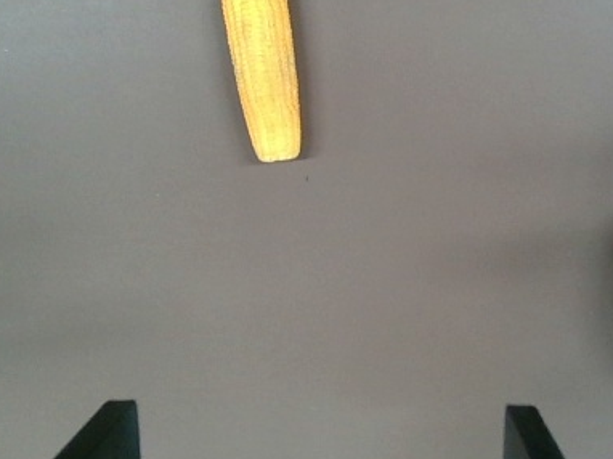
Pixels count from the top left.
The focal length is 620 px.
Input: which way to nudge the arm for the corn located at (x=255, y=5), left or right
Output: Left
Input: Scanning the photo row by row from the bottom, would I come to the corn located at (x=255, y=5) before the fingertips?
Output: No
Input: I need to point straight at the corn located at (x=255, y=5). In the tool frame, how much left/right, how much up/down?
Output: 7.3 cm left; 16.7 cm up
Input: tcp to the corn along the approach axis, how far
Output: 33.9 cm
